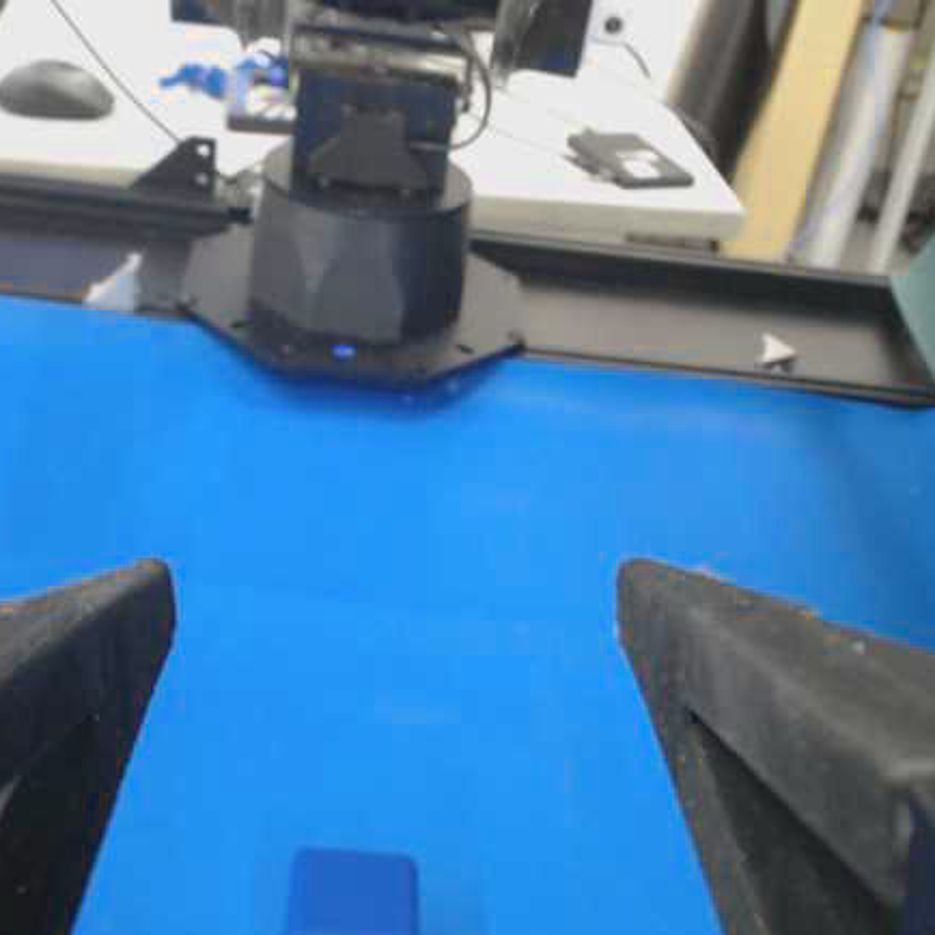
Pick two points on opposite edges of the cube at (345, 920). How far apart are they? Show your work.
Actual size ≈ 3.9 cm
Opposite edges: (287, 920), (416, 920)
Apparent size = 416 − 287 = 129 px
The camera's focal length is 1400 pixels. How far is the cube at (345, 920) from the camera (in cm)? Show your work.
Depth = focal length × actual size ÷ apparent size = 1400 × 3.9 ÷ 129 = 42.3 cm
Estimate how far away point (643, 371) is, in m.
0.822
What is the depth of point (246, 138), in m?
1.126
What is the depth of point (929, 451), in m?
0.794
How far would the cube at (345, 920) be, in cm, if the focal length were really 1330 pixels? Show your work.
Depth = focal length × actual size ÷ apparent size = 1330 × 3.9 ÷ 129 = 40.2 cm
